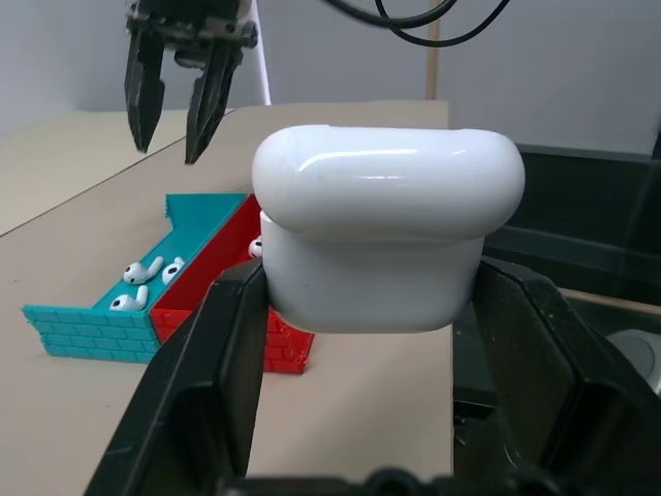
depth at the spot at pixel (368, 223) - 2.9 inches.
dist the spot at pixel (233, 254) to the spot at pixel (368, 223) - 8.5 inches.
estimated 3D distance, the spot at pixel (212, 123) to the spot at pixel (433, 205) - 8.8 inches.
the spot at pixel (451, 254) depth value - 3.4 inches.
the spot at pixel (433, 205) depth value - 2.8 inches.
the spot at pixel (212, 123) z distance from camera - 10.2 inches.
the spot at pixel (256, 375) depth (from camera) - 3.3 inches.
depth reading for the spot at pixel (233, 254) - 10.8 inches.
